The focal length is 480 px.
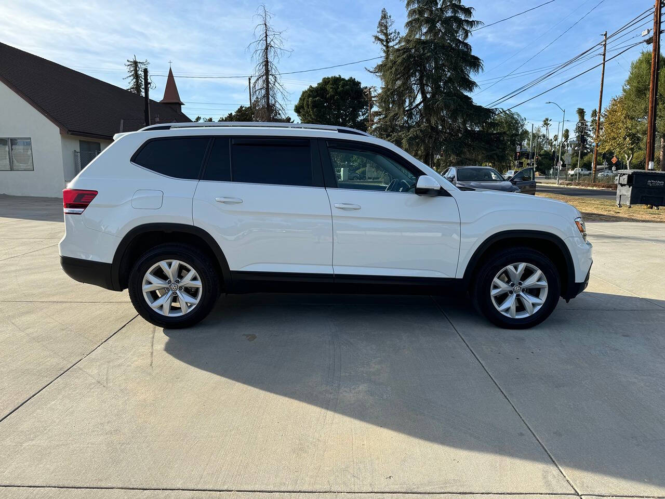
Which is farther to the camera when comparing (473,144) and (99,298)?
(473,144)

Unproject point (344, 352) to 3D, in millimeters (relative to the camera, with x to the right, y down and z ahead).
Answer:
(101, 892, 4145)

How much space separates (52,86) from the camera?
25406mm

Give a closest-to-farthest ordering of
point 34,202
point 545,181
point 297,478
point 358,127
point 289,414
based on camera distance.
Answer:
point 297,478 < point 289,414 < point 34,202 < point 358,127 < point 545,181

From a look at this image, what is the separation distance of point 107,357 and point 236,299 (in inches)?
75.7

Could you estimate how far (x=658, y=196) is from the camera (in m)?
16.5

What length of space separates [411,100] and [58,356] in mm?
33142

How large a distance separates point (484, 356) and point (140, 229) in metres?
3.29

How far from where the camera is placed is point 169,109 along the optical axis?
42.0 meters

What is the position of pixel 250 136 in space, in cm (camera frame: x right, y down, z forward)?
(-80, -109, 465)

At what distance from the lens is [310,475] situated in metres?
2.57

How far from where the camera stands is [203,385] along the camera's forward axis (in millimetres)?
3539

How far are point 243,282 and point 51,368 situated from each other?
1.69 m

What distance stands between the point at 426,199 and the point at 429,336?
1.29m

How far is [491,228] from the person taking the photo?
4.53m

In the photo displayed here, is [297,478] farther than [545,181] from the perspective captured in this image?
No

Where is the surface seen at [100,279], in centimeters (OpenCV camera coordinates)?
(-219, 29, 452)

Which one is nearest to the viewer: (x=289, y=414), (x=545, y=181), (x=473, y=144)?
(x=289, y=414)

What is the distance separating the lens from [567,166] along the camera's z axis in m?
52.9

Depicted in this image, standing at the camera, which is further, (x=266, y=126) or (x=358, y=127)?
(x=358, y=127)

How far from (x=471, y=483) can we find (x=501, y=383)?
1212 mm

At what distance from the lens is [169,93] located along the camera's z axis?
46500 mm

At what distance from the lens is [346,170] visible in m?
4.64
